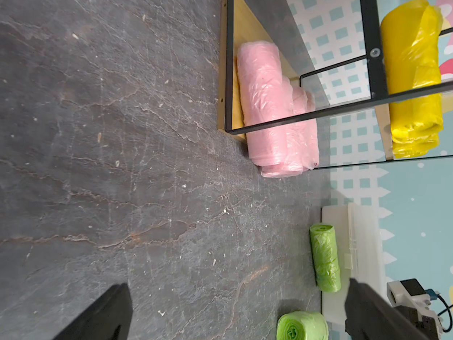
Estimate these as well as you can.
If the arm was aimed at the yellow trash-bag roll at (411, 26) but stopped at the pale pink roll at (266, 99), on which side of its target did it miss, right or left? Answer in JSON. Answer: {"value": "left"}
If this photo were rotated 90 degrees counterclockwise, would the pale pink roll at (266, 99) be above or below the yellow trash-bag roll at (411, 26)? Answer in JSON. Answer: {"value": "below"}
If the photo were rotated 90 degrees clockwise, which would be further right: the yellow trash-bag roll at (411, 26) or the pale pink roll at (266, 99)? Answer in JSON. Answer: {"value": "the yellow trash-bag roll"}
